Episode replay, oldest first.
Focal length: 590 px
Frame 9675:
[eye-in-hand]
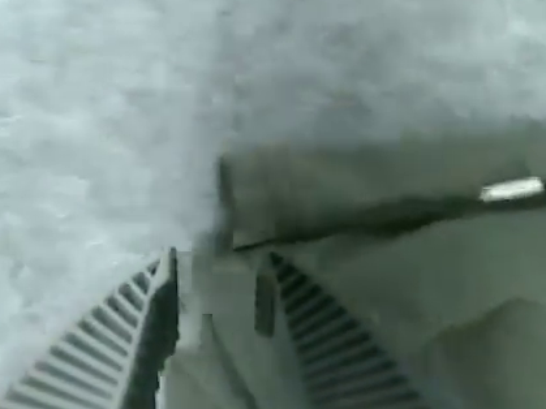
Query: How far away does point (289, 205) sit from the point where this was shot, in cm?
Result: Approximately 18.3 centimeters.
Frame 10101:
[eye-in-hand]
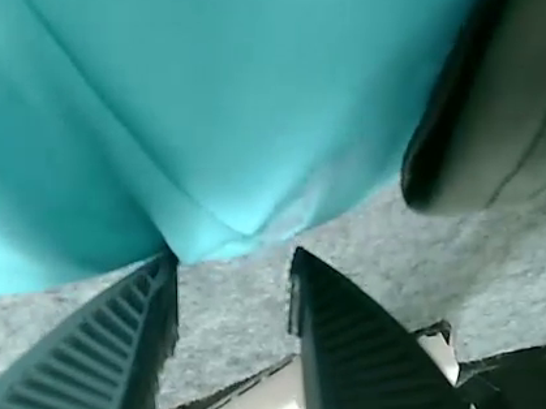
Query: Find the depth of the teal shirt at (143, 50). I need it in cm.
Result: Approximately 9.3 centimeters.
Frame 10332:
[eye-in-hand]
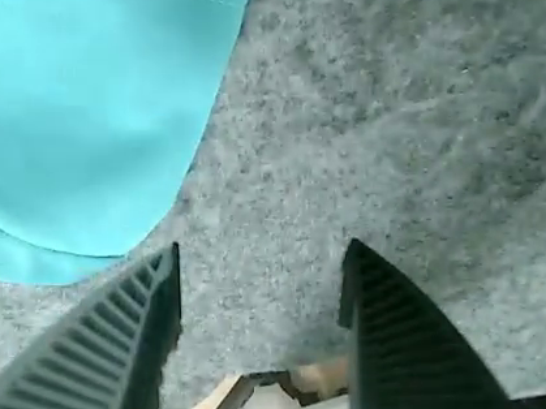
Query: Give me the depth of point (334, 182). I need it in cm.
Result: Approximately 19.0 centimeters.
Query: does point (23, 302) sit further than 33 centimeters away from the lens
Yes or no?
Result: No.
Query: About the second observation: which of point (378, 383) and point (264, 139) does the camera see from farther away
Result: Point (264, 139).
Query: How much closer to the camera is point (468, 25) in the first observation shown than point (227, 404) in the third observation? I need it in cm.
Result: 6.7 centimeters.
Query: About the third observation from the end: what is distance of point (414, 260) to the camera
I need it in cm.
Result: Approximately 18.1 centimeters.
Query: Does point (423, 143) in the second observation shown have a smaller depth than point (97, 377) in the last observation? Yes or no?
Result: No.
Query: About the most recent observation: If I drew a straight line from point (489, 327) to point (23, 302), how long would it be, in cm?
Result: Approximately 18.0 centimeters.
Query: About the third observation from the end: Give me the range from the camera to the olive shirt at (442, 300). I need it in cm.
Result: Approximately 18.1 centimeters.
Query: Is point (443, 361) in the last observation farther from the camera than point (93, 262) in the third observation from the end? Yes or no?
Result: No.
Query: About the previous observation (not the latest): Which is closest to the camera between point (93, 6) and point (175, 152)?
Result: Point (93, 6).
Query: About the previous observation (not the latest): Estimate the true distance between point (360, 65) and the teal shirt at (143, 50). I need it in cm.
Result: Approximately 4.2 centimeters.
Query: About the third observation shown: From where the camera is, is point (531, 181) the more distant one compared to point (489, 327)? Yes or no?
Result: No.
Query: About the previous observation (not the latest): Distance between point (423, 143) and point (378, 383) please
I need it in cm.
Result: Approximately 6.2 centimeters.
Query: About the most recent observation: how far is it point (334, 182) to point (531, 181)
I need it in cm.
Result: Approximately 6.8 centimeters.
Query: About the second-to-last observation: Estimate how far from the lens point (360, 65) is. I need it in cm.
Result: Approximately 11.2 centimeters.
